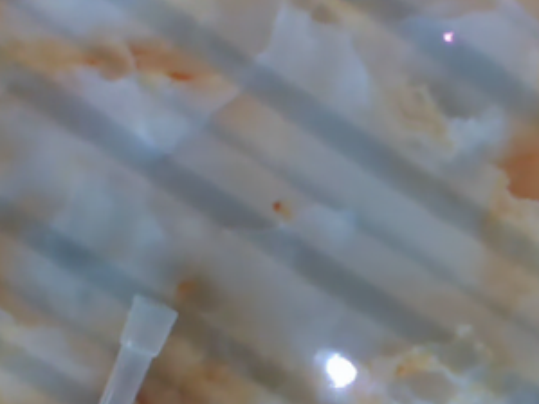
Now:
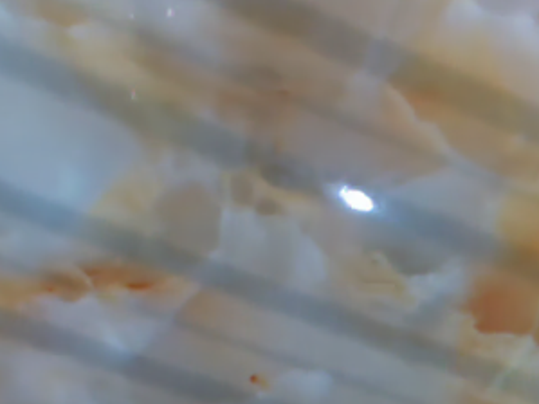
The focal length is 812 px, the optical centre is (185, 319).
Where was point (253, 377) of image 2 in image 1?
[276, 205]
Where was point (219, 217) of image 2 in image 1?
[272, 18]
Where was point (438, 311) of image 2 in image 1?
[474, 163]
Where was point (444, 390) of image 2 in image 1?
[469, 256]
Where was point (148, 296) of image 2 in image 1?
[188, 90]
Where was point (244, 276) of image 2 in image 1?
[286, 87]
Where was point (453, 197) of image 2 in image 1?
[501, 42]
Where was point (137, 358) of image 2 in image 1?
[164, 157]
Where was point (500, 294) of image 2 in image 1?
[536, 157]
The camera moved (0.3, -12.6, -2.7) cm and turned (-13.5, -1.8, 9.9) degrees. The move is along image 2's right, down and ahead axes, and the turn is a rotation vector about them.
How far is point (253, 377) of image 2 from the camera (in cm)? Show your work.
In image 1: (276, 205)
Lens distortion: small
Corrected for the turn = (276, 205) rotated by (13.5, 1.8, -9.9) degrees = (269, -18)
Shift in y = -18 - 377 = -395 px
Pixels from centre = -18 - 319 = -337 px
Depth = (focal length * move down - pixels from centre * move ahead) / shift = (812 * (-12.6) - (-337) * (-2.7)) / (-395) = (-10231.2 - 909.9) / (-395) = -11141.1 / (-395) = 28.2 cm
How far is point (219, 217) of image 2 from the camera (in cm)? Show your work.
In image 1: (272, 18)
Lens distortion: small
Corrected for the turn = (272, 18) rotated by (13.5, 1.8, -9.9) degrees = (233, -241)
Shift in y = -241 - 217 = -458 px
Pixels from centre = -241 - 319 = -560 px
Depth = (focal length * move down - pixels from centre * move ahead) / shift = (812 * (-12.6) - (-560) * (-2.7)) / (-458) = (-10231.2 - 1512) / (-458) = -11743.2 / (-458) = 25.6 cm
